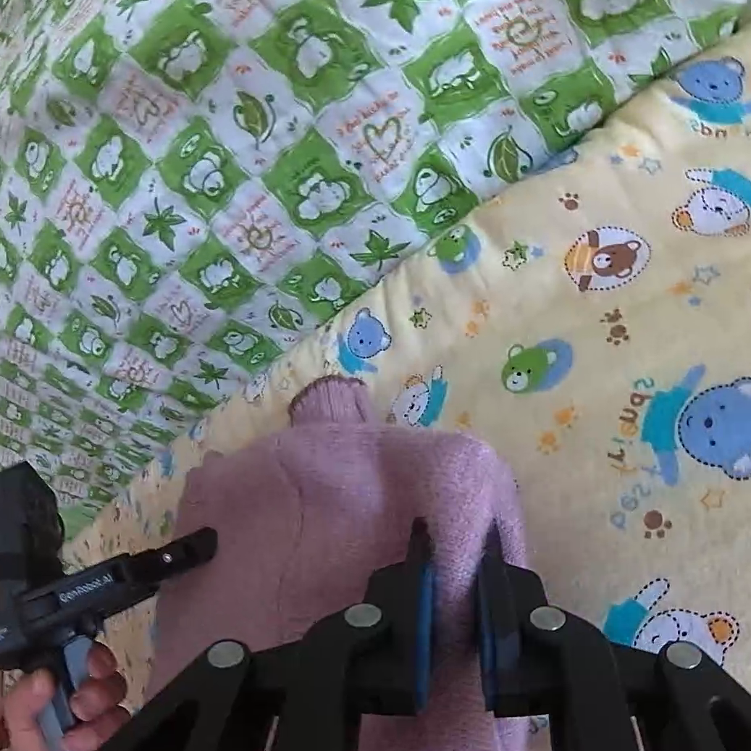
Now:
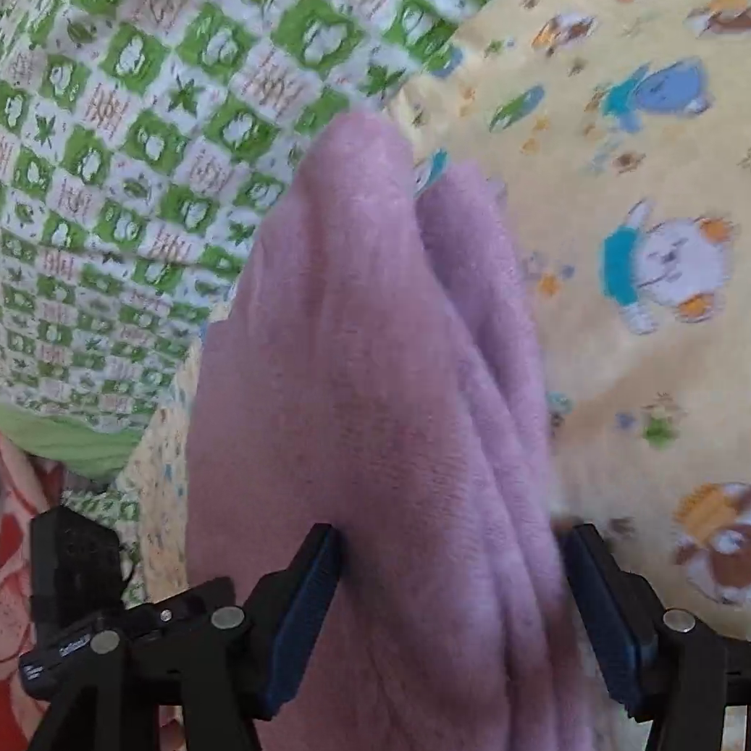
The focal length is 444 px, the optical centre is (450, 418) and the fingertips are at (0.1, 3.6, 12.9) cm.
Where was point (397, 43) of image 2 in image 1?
[406, 212]
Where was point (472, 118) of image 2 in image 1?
[481, 345]
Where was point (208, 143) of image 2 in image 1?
[184, 281]
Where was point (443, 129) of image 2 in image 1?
[446, 345]
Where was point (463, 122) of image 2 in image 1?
[470, 345]
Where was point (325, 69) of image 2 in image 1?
[320, 230]
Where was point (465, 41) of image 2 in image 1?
[484, 231]
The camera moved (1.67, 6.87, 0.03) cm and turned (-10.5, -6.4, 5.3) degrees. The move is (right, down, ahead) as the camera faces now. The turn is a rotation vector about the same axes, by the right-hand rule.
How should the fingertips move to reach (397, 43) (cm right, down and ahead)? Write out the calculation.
Match in image 1: (406, 212)
Lens distortion: too large to triangulate
Estimated depth: about 16.5 cm
Right of the camera: about -2.7 cm
Down from the camera: about -19.2 cm
Offset = (right, down, depth) - fingertips = (-2.7, -19.2, 16.5) - (0.1, 3.6, 12.9) = (-2.8, -22.8, 3.6) cm
Between the fingers? no
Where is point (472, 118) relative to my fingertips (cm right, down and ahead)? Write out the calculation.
Match in image 1: (481, 345)
Lens distortion: too large to triangulate
Estimated depth: about 15.5 cm
Right of the camera: about 0.9 cm
Down from the camera: about -12.6 cm
Offset = (right, down, depth) - fingertips = (0.9, -12.6, 15.5) - (0.1, 3.6, 12.9) = (0.8, -16.2, 2.6) cm
Between the fingers? no
